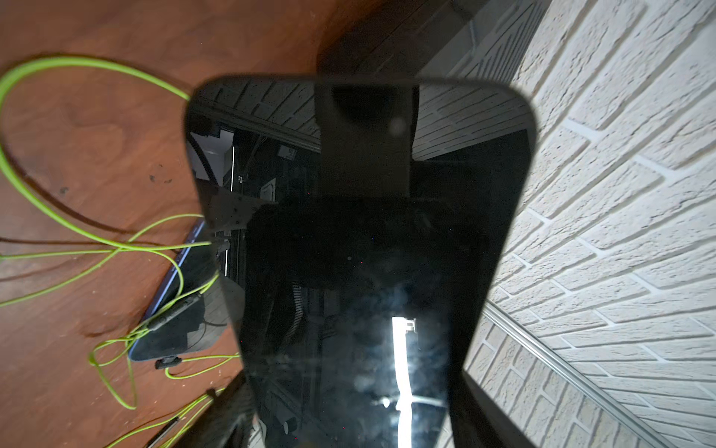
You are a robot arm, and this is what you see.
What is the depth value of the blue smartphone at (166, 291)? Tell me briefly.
Roughly 18.1 cm.
